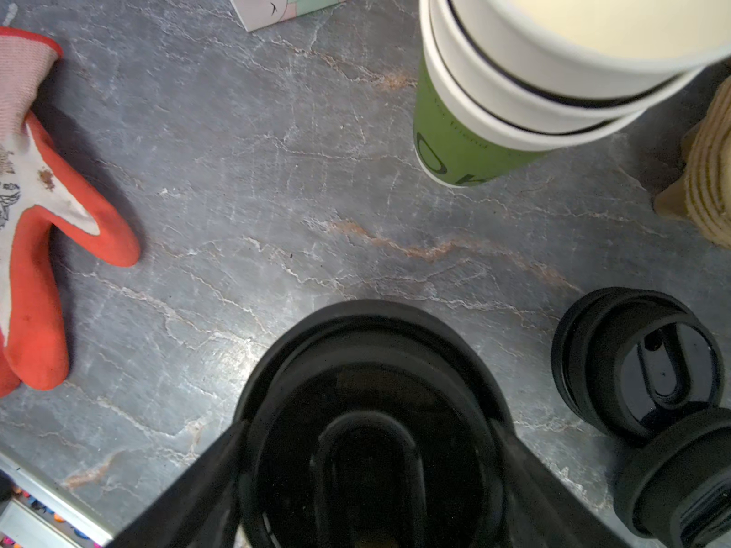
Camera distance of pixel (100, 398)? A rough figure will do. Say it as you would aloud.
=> twenty-one centimetres
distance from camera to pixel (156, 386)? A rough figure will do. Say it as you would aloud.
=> twenty-one centimetres
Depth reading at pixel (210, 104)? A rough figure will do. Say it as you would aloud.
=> twenty-one centimetres
